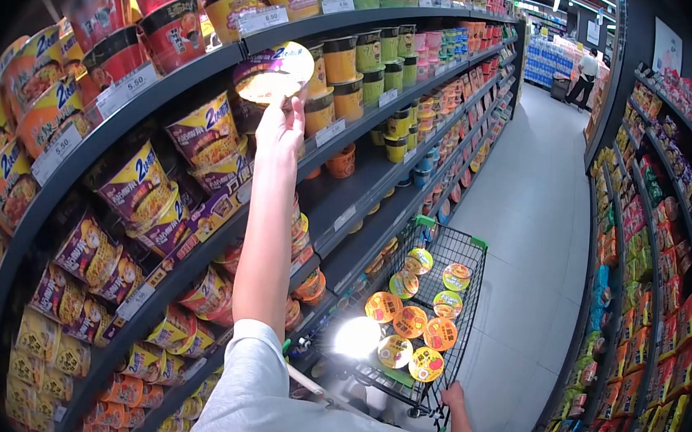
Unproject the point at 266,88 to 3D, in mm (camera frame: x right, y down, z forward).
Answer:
(-128, -208, 362)

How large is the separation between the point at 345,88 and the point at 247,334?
23.12 inches

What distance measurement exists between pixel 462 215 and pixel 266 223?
195.8 cm

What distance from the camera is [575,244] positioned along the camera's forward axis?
1773 millimetres

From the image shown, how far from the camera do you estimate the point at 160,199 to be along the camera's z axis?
0.343m

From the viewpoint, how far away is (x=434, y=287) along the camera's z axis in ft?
3.975

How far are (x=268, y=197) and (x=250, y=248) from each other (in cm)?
7.1

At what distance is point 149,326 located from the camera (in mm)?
389

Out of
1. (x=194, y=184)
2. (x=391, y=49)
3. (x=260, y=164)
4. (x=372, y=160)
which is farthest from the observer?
(x=372, y=160)

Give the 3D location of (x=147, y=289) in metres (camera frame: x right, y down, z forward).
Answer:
(-0.377, 0.132, 0.359)

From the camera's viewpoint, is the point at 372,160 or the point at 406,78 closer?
the point at 406,78

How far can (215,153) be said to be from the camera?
39.2 cm

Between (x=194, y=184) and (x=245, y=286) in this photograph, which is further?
(x=194, y=184)

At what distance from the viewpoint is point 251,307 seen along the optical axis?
307 millimetres

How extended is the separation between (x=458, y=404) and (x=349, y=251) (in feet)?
2.547

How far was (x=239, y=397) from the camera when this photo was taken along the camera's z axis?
195 millimetres

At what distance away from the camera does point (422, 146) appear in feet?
3.457

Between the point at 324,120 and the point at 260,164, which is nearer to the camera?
the point at 260,164

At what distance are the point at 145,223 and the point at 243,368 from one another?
0.972 ft

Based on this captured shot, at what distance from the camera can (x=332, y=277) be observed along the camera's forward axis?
102.7 centimetres

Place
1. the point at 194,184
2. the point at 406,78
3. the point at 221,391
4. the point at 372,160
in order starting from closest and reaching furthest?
1. the point at 221,391
2. the point at 194,184
3. the point at 406,78
4. the point at 372,160

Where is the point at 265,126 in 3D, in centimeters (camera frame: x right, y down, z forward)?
(-10.6, -12.0, 31.1)

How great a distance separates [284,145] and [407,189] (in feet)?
3.680
